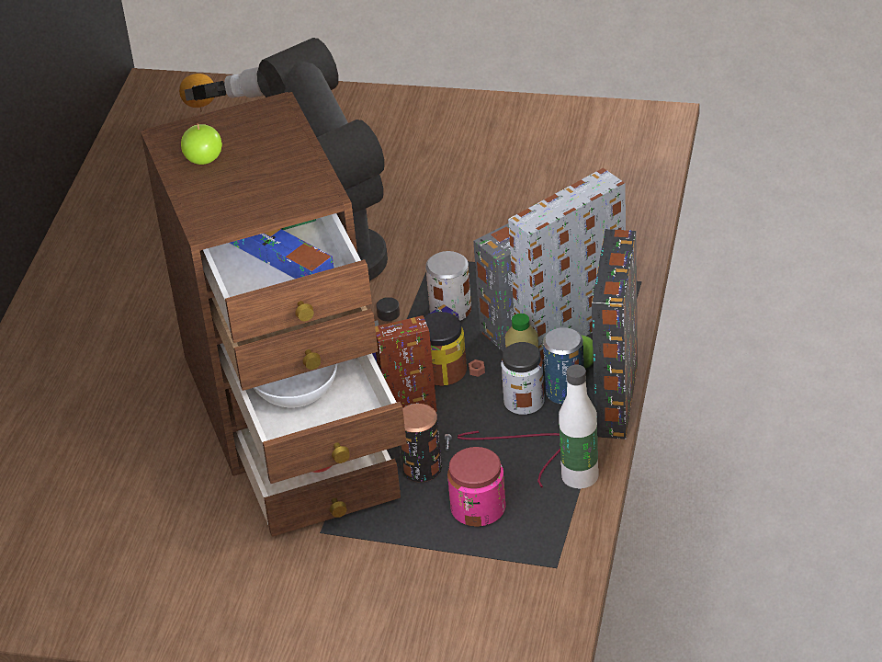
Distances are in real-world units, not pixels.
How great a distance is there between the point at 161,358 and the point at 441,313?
0.514 metres

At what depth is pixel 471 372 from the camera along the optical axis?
3804 mm

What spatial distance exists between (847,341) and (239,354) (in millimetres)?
2046

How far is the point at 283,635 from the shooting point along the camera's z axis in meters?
3.402

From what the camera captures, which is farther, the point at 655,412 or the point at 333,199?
the point at 655,412

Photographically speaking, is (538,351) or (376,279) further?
(376,279)

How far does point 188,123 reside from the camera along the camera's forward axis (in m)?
3.574

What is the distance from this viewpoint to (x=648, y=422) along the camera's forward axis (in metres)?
4.824

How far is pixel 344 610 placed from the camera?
343.1 centimetres

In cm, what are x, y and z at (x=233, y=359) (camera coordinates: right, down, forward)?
(-31.6, 4.3, 338.4)

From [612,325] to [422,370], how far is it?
1.163ft

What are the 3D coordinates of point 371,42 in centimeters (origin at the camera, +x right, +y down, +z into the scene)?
(-18.7, -77.6, 598.3)

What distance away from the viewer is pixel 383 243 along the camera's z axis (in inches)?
158.96

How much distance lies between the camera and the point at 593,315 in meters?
3.497

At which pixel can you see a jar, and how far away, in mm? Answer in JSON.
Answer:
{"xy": [476, 486], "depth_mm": 3480}

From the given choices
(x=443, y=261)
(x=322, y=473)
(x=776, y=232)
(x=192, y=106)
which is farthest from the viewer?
(x=776, y=232)

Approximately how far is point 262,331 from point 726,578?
1516mm

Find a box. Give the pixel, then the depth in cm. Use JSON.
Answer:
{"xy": [286, 253], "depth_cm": 339.9}

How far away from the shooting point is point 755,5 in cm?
599.2
